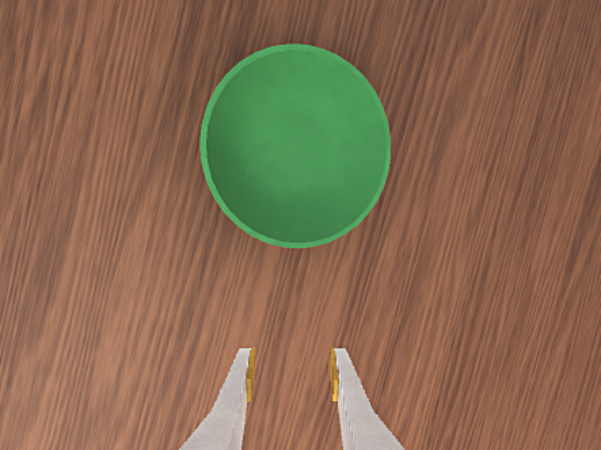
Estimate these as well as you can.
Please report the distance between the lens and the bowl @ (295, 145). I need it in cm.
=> Close to 23.9 cm.
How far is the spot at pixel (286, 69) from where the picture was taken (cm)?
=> 21.9 cm or so.
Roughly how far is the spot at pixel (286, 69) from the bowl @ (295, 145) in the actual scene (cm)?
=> It comes to 4.2 cm.
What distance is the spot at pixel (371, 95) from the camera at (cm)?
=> It's 22.4 cm away.
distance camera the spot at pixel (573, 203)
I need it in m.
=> That's 0.319 m.
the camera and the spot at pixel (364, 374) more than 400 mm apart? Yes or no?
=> No.
